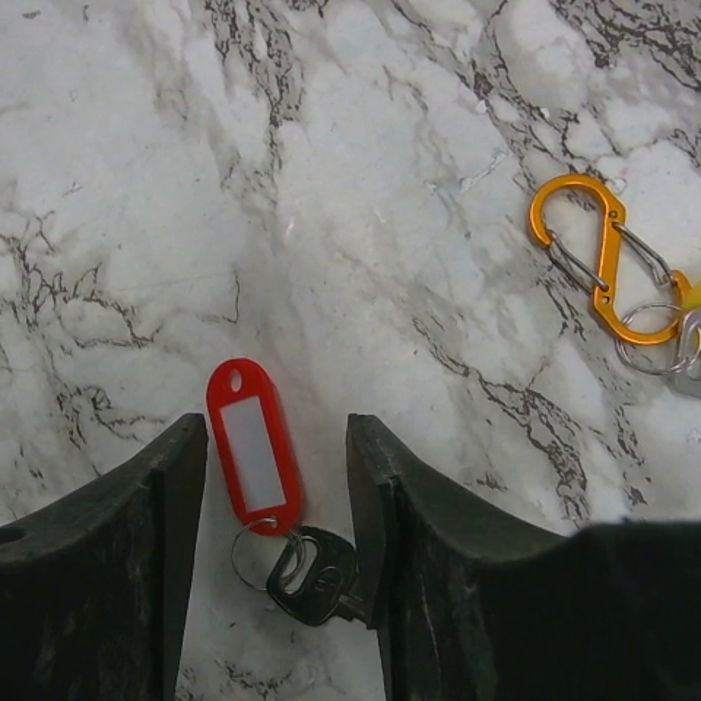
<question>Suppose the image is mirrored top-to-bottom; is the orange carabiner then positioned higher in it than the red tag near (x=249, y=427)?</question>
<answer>no</answer>
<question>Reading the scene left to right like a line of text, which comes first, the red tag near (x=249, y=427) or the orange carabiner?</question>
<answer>the red tag</answer>
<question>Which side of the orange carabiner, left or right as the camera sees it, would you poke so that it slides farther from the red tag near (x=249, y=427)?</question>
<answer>left</answer>
